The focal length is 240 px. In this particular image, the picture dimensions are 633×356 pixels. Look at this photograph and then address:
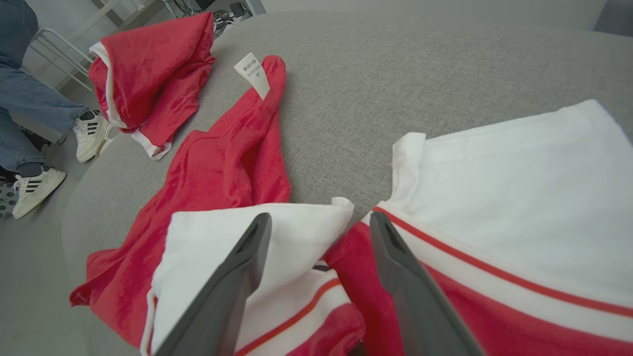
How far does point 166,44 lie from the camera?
282 millimetres

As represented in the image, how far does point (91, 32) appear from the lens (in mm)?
1744

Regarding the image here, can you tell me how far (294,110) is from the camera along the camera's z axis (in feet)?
0.768

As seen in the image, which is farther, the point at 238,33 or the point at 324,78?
the point at 238,33

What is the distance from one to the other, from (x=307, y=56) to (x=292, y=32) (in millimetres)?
75

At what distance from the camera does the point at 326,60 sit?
0.879 ft

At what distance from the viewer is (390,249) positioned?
79 mm

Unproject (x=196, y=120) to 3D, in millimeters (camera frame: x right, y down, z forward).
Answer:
(-138, -66, 282)

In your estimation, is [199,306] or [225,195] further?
[225,195]

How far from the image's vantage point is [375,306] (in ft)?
0.393

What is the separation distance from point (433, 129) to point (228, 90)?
0.237m

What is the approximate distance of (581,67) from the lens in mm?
151

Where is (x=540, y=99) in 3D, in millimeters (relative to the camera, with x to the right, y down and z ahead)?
(149, -52, 154)

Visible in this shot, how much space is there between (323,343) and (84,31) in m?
2.617

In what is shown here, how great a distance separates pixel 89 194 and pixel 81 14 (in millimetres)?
2319

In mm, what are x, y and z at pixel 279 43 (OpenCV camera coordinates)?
(-47, -182, 328)

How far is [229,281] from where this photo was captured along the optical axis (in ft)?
0.233

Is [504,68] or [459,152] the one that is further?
[504,68]

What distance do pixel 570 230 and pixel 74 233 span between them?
420 millimetres

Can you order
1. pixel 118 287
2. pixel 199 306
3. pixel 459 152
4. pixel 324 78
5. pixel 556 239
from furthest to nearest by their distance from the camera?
1. pixel 324 78
2. pixel 118 287
3. pixel 459 152
4. pixel 556 239
5. pixel 199 306

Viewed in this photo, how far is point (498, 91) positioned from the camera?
170mm

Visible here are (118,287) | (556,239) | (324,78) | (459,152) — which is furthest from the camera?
(324,78)

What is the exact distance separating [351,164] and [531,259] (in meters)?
0.112
